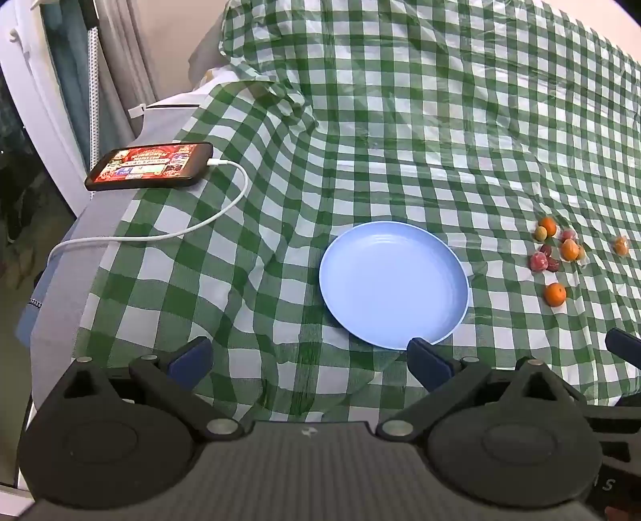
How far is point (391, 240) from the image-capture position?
1.384ft

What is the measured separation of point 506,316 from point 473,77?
49.2cm

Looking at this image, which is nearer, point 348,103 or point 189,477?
point 189,477

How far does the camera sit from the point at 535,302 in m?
0.350

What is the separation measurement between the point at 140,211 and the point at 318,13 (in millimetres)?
529

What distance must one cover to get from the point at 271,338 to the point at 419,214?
1.026ft

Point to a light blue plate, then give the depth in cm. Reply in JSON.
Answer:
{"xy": [395, 285], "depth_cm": 38.3}

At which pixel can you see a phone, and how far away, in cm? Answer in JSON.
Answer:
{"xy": [150, 166], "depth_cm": 29.0}

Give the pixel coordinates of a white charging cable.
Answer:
(224, 209)

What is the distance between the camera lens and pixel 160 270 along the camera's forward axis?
0.236 m

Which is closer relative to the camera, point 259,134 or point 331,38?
point 259,134

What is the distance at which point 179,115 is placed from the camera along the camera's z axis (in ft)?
1.208

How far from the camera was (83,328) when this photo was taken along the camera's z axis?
180mm

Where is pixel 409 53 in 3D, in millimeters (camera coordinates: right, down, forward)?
(202, -443, 473)

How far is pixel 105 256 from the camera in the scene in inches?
8.71

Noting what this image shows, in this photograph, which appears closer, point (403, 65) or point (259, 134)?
point (259, 134)

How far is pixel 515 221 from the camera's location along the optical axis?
44.6 centimetres

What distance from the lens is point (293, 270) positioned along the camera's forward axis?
390mm

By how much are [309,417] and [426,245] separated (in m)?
0.282

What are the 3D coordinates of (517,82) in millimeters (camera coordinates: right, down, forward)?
(461, -415, 447)
